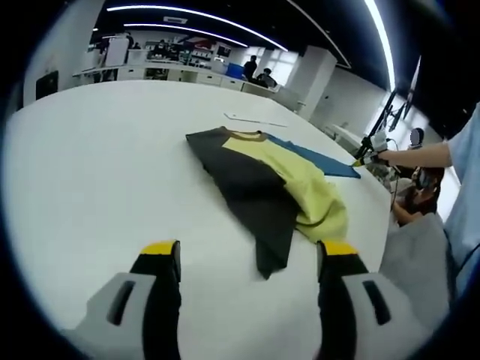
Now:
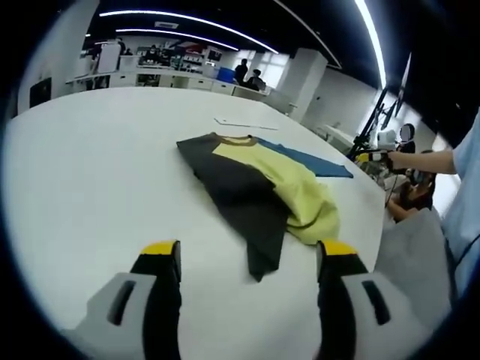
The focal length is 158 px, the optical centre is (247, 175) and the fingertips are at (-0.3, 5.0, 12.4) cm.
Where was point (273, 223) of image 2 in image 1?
[283, 220]
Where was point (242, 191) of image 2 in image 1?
[253, 187]
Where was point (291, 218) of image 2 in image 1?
[300, 216]
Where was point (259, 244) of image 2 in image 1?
[269, 241]
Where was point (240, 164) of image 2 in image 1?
[251, 159]
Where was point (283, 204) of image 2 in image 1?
[294, 201]
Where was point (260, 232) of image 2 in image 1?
[269, 229]
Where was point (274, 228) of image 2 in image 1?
[284, 225]
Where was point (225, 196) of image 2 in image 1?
[235, 191]
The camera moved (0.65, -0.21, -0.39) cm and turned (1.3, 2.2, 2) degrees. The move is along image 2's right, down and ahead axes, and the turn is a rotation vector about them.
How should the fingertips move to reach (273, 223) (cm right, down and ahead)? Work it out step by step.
In image 1: (283, 220)
Lens distortion: small
With the camera's turn undone = (283, 220) rotated by (-1.3, -2.2, -2) degrees = (278, 222)
Shift in x = 278 - 273 = 5 px, too small to triangulate
Depth by eye ≈ 21.1 cm
Right of the camera ≈ 3.7 cm
Down from the camera ≈ 6.7 cm
Offset = (right, down, depth) - fingertips = (3.7, 6.7, 21.1) - (-0.3, 5.0, 12.4) = (4.0, 1.7, 8.7) cm
Would closing now pinch that exact spot? no
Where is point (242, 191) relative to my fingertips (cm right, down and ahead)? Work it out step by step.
In image 1: (253, 187)
Lens distortion: small
With the camera's turn undone = (253, 187) rotated by (-1.3, -2.2, -2) degrees = (247, 190)
Shift in x = 247 - 242 = 5 px, too small to triangulate
Depth by eye ≈ 22.3 cm
Right of the camera = (x - centre x) * depth / focal length = (242 - 247) * 22.3 / 158 = -0.7 cm
Down from the camera = (y - centre y) * depth / focal length = (191 - 175) * 22.3 / 158 = 2.3 cm
Offset = (right, down, depth) - fingertips = (-0.7, 2.3, 22.3) - (-0.3, 5.0, 12.4) = (-0.4, -2.7, 9.9) cm
Would closing now pinch that exact spot? no
